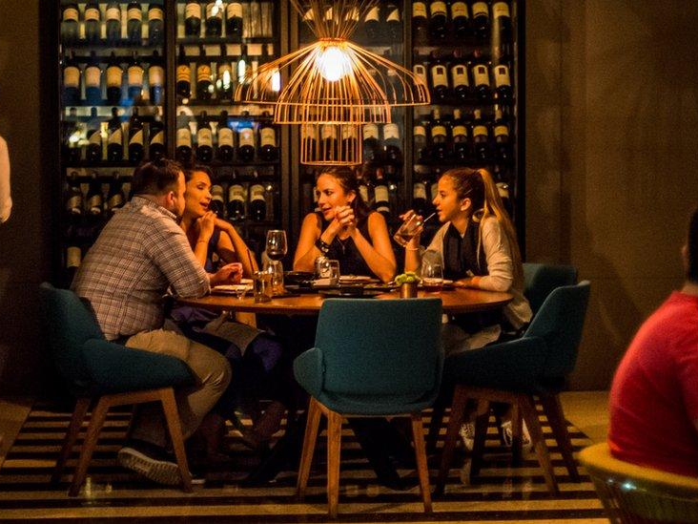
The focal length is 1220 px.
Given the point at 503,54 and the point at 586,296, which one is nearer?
the point at 586,296

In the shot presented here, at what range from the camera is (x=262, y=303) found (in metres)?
4.74

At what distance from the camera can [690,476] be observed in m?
2.28

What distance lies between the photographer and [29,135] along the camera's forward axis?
23.0ft

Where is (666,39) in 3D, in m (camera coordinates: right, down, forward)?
(1.88, -1.32, 7.30)

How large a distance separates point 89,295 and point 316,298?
3.06 ft

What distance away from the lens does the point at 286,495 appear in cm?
479

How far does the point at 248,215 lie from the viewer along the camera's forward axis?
7.17m

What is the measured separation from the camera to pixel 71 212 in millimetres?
7036

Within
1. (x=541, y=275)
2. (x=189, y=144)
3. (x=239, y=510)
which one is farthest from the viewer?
(x=189, y=144)

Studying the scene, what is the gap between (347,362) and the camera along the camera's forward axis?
4.32 meters

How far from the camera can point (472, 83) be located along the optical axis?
7260 millimetres

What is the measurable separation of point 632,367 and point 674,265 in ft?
17.1

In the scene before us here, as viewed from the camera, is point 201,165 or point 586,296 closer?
point 586,296

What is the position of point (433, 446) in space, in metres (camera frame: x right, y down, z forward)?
(0.38, 0.83, 5.54)

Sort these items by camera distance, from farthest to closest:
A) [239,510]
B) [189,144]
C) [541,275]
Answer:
[189,144], [541,275], [239,510]

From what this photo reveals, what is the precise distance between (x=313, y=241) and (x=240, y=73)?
1.41 m

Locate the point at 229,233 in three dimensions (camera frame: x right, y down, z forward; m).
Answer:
(-0.61, -0.15, 6.28)

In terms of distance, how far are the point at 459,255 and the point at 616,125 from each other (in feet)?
6.53

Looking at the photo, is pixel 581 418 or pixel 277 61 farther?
pixel 581 418

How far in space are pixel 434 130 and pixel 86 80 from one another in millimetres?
2044

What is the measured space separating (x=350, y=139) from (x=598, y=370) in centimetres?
205

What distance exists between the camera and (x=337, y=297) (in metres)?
4.96
